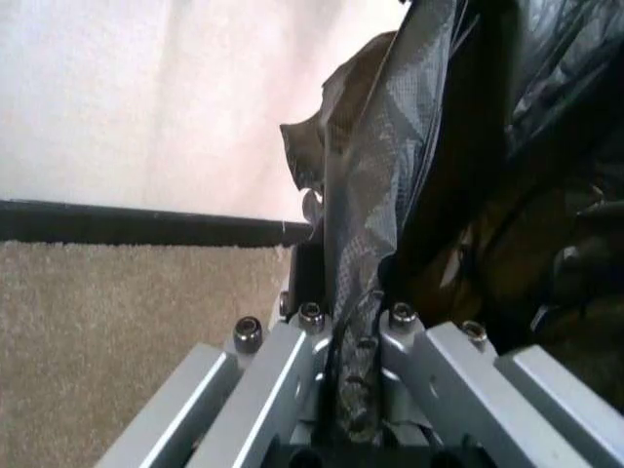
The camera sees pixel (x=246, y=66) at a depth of 15.1 inches.
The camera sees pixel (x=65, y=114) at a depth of 12.7 inches.
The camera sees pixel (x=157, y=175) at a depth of 16.6 inches.
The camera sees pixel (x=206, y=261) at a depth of 20.9 inches.
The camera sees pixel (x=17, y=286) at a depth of 14.2 inches.
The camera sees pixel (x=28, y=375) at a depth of 13.0 inches.
